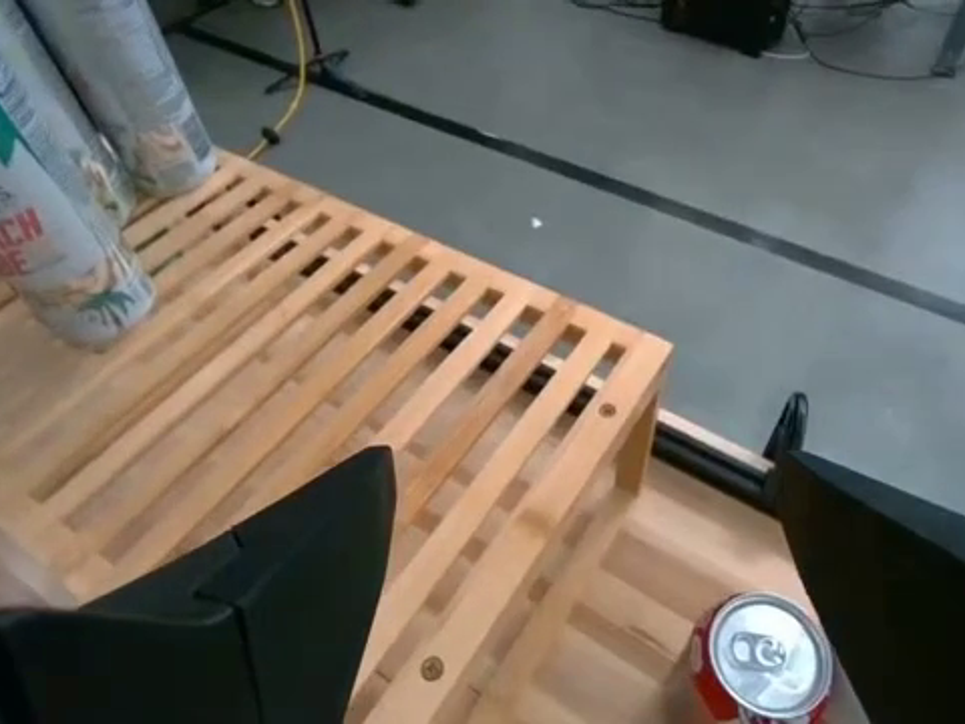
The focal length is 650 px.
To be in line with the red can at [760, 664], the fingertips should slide 8.8 cm to the right.
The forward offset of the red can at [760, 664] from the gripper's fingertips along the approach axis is 13.0 cm.
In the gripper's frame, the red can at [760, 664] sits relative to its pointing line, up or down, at 17.4 cm down.
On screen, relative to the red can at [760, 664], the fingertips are higher.
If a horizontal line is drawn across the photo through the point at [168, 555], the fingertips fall above it.
